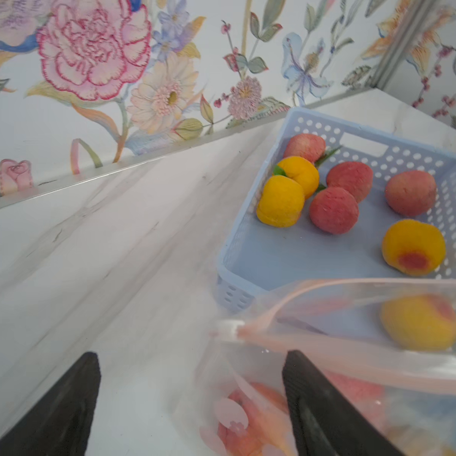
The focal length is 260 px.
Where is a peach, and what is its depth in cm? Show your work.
Position in the image: (410, 193)
Endpoints: (404, 172), (418, 214)
Size in pixels = sqrt((418 - 404)^2 + (214 - 172)^2) = 44 px
Physical size: about 6.1 cm
Distance = focal length * physical size / size in pixels = 260 * 6.1 / 44 = 36.0 cm
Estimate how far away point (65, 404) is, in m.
0.07
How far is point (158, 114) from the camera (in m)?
0.44
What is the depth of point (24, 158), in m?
0.37
